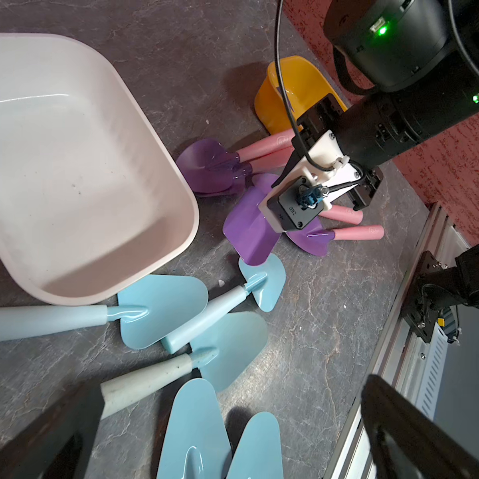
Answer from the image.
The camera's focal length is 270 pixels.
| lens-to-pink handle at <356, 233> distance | 46 centimeters. |
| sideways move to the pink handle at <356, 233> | Right 22 centimeters. |
